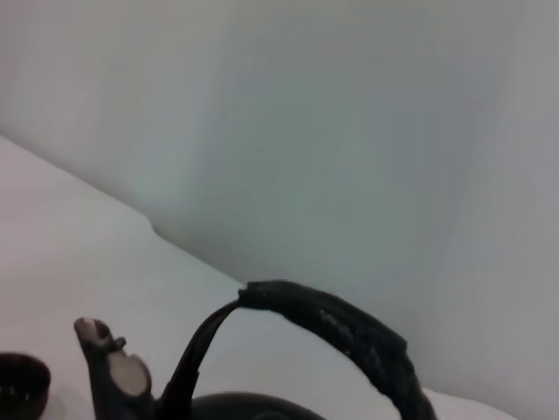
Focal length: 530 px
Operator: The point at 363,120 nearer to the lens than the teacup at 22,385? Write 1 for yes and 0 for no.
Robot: 0
